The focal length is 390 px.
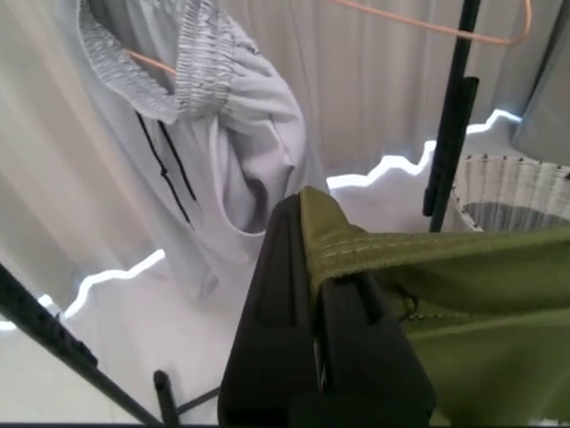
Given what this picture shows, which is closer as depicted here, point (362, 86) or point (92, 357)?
point (92, 357)

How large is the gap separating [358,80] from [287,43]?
11.93 inches

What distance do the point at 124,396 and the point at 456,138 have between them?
0.771 m

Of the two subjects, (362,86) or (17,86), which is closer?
(17,86)

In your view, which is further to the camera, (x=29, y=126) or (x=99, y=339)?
(x=99, y=339)

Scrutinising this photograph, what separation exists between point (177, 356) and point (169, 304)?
18.6 cm

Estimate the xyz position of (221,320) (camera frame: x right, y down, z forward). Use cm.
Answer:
(-19.9, 33.1, 119.1)

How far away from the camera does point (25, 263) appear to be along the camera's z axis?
1.137m

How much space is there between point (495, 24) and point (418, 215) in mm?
730

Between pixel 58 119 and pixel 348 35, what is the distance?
860 mm

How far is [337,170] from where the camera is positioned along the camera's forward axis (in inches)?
59.41

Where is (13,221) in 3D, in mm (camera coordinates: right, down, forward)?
(-782, 22, 1068)

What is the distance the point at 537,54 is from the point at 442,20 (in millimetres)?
546

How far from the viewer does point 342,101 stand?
1314 millimetres

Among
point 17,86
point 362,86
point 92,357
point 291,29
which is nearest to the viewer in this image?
point 92,357

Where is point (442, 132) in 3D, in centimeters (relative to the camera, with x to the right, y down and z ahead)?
(27.5, -14.3, 68.9)

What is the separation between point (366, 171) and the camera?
5.173 ft

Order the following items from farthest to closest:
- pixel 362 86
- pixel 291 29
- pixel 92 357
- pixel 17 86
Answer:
pixel 362 86
pixel 291 29
pixel 17 86
pixel 92 357

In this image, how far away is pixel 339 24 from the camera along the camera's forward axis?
114.3cm

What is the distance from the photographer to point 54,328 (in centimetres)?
55.0

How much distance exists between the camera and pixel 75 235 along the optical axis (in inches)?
46.92

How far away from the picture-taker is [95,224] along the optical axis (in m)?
1.199

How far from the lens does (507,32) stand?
143.0 cm
